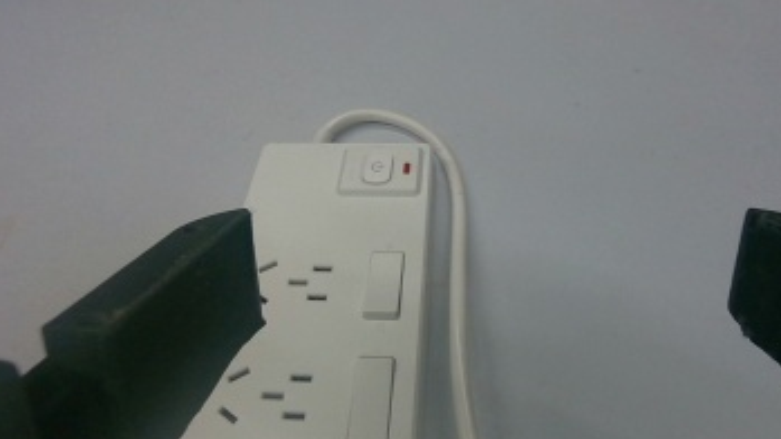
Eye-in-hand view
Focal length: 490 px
What's the z-distance of the white power strip at pixel <314, 399> from the camera (cm)? -> 17.2 centimeters.
Roughly how long would you say the square power button at pixel <379, 166> is (cm)? -> Around 3.7 centimeters long.
So how far away from us is the square power button at pixel <379, 166> in this picture (cm)? -> Roughly 22.9 centimeters.
